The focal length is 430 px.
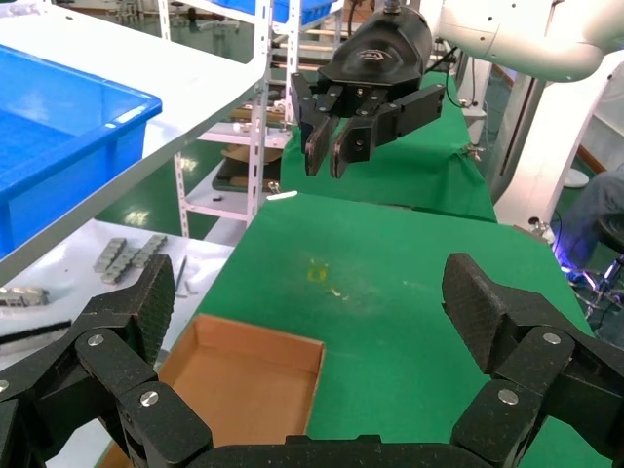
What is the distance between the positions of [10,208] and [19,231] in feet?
0.083

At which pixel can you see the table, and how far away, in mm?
(380, 283), 747 mm

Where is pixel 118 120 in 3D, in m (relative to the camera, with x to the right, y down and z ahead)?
(-0.179, -0.105, 0.378)

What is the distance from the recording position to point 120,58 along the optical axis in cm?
70.0

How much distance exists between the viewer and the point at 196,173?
8.399 ft

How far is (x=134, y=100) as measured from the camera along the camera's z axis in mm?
427

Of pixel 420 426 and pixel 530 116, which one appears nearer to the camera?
pixel 420 426

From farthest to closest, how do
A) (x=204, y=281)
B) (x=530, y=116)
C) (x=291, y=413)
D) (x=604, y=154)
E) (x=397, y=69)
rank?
(x=604, y=154)
(x=530, y=116)
(x=204, y=281)
(x=291, y=413)
(x=397, y=69)

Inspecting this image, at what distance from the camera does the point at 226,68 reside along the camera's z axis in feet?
2.486

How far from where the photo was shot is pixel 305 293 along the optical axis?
703 millimetres

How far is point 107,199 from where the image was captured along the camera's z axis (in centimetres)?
39.4

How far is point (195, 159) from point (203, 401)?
2389mm

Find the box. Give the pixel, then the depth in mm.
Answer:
(244,380), 543 mm

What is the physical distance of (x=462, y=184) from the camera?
4.642 feet

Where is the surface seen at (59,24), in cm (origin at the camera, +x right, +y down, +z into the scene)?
(-46.3, -38.5, 74.2)

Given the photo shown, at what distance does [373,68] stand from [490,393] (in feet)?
0.940

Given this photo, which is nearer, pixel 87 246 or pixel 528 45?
pixel 528 45

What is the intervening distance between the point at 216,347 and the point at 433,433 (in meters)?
0.297

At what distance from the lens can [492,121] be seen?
3828mm
